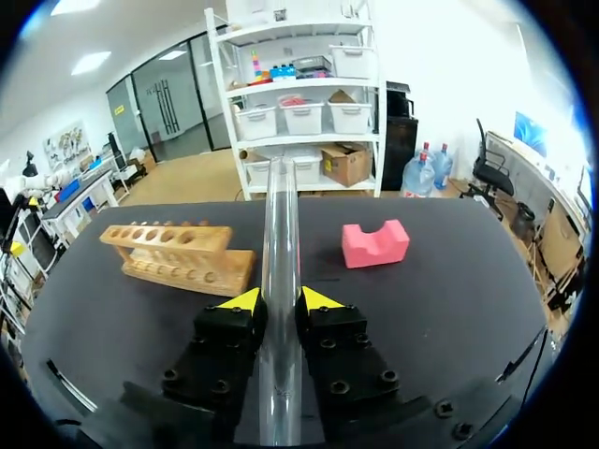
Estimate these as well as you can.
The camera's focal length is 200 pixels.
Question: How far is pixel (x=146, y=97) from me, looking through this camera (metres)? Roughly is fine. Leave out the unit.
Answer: 2.6

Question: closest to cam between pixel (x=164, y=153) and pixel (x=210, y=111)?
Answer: pixel (x=210, y=111)

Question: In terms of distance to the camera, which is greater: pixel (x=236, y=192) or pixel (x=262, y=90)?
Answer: pixel (x=236, y=192)

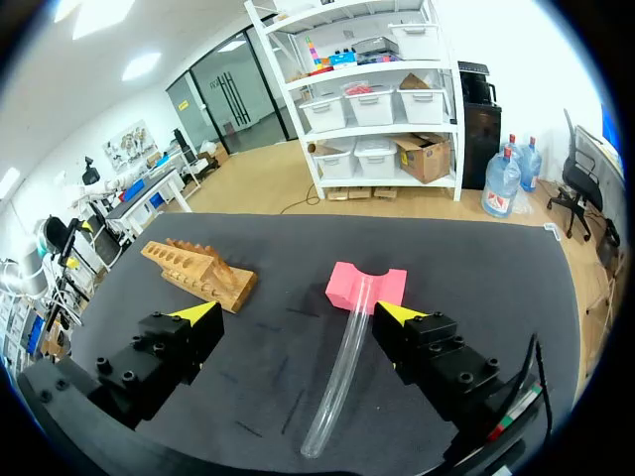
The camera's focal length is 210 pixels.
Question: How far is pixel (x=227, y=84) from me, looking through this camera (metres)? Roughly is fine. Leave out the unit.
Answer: 2.9

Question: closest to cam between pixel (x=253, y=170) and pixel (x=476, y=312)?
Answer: pixel (x=476, y=312)

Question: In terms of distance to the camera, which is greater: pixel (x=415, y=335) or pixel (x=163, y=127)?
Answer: pixel (x=163, y=127)

